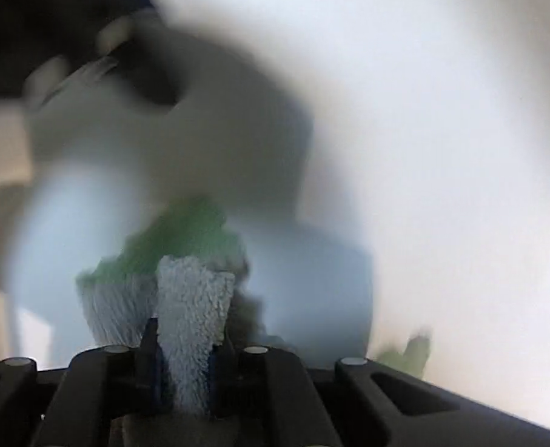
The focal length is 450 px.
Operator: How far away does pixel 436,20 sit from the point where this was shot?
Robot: roughly 325 mm
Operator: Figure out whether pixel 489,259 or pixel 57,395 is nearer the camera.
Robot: pixel 57,395
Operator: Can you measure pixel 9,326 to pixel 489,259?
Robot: roughly 309 mm
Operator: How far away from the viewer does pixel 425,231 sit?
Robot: roughly 281 mm
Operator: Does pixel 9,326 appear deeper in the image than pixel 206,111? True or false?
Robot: false
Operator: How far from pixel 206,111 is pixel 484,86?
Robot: roughly 243 mm
